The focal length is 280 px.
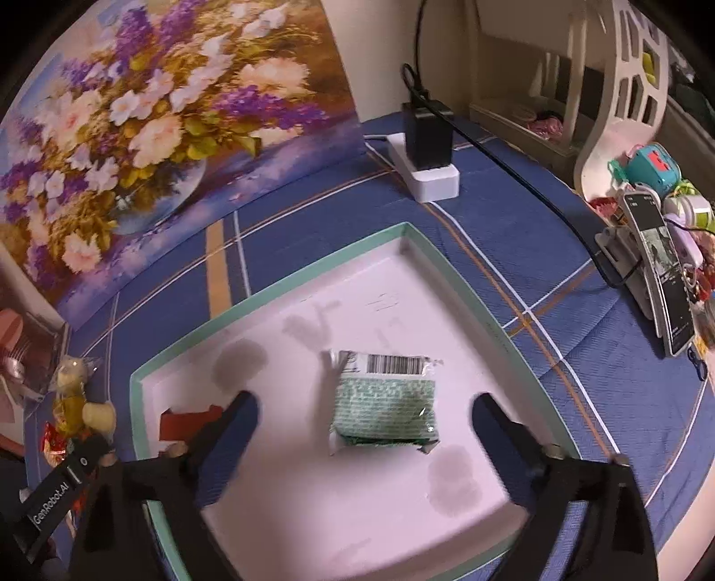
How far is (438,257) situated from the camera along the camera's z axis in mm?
191

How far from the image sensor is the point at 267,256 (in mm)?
261

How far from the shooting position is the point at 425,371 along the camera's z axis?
0.505 ft

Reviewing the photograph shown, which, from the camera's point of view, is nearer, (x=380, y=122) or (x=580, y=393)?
(x=580, y=393)

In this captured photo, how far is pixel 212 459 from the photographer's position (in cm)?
6.7

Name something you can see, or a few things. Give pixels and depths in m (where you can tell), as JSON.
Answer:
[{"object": "flower painting", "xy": [147, 125]}, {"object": "green-and-white snack packet", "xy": [384, 402], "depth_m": 0.147}, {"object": "stand", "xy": [630, 274]}, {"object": "black adapter", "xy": [426, 152], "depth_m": 0.223}]

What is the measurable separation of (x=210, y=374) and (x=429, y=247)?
0.677 ft

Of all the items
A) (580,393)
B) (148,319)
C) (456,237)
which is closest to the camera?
(580,393)

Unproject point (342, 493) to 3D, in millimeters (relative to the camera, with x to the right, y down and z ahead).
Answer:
(-13, 115, 149)

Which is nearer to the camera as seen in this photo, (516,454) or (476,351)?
(516,454)

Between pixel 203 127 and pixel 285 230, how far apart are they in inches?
6.73

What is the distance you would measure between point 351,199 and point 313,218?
0.154 feet

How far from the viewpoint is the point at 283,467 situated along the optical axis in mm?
162

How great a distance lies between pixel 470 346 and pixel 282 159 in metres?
0.299

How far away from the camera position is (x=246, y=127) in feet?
0.808

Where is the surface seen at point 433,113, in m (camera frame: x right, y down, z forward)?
(0.061, -0.173, 0.184)

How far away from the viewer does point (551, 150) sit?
28.6 cm

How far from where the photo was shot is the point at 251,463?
16.6cm
